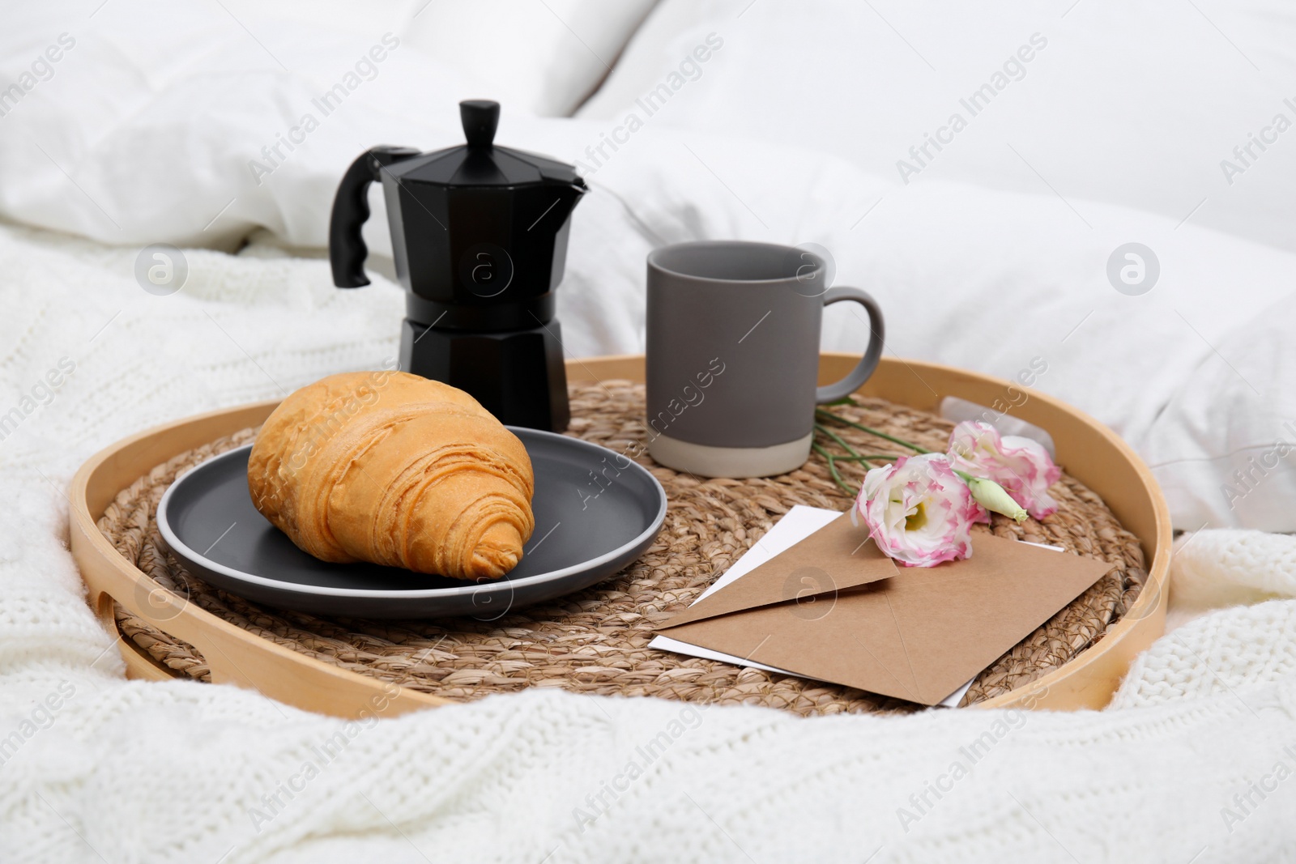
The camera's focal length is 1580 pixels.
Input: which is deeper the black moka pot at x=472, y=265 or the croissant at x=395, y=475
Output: black moka pot
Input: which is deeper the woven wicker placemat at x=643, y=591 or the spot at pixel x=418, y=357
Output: spot at pixel x=418, y=357
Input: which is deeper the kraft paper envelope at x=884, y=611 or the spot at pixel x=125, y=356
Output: spot at pixel x=125, y=356
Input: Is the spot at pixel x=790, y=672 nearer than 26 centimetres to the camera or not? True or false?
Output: false
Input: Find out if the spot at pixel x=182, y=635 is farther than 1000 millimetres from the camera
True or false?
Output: false
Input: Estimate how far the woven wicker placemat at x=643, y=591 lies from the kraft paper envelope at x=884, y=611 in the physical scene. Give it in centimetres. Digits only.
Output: 9.1
